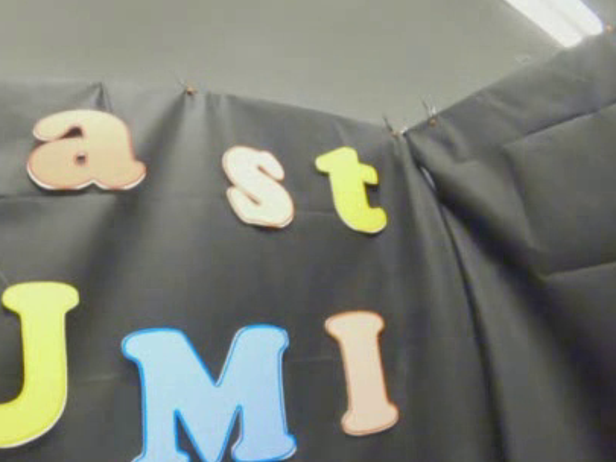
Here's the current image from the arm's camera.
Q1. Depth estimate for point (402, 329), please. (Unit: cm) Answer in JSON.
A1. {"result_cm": 125.7}

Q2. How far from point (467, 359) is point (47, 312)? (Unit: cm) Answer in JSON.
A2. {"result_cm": 104.5}

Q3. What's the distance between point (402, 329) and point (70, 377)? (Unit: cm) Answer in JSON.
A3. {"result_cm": 85.1}

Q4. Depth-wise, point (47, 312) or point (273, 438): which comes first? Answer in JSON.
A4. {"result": "point (47, 312)"}

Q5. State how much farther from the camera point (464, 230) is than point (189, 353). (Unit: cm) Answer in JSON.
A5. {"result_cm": 60.7}

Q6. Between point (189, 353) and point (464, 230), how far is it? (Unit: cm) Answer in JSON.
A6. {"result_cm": 98.6}

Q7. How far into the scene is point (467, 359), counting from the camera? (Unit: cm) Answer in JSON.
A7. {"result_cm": 123.7}

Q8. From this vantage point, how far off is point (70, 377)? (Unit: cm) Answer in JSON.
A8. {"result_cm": 71.5}

